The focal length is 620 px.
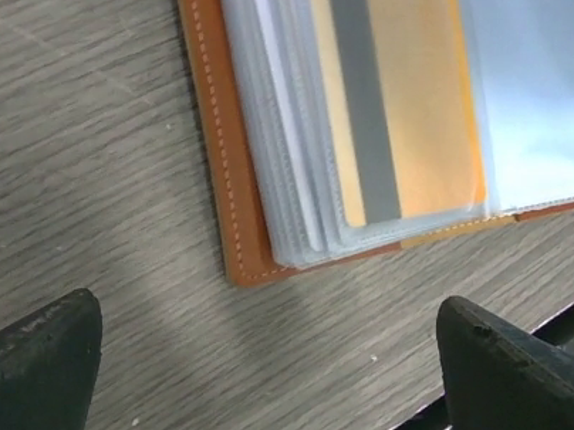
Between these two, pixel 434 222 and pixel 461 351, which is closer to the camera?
pixel 461 351

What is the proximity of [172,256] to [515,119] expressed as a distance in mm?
115

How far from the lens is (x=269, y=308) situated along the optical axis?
0.184 m

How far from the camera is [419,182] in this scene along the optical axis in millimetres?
178

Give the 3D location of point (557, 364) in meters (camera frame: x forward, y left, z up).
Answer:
(0.097, -0.043, -0.024)

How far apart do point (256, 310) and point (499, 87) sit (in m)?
0.103

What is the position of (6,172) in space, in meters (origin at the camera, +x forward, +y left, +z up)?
(0.160, 0.073, 0.011)

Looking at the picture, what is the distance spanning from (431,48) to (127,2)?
0.088m

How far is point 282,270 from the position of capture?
0.587 feet

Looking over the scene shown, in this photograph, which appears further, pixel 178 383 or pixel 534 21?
pixel 534 21

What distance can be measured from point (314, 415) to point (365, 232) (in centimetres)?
6.2

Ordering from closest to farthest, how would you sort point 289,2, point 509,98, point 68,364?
1. point 68,364
2. point 289,2
3. point 509,98

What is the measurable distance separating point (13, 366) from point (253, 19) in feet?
0.360

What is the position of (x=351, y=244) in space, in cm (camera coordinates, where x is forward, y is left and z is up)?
(16.8, -1.8, -0.8)

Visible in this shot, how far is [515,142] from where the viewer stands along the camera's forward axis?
197 mm

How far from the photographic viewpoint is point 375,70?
17.3cm

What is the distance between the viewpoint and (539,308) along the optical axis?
220mm

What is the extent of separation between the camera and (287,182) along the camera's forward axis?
6.66 inches

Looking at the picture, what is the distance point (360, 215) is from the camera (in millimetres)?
168

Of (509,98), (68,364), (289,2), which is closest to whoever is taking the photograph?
(68,364)

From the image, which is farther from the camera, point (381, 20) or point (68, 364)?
point (381, 20)

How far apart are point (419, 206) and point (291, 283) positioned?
0.146ft

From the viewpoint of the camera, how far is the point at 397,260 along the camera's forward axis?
20.0 cm
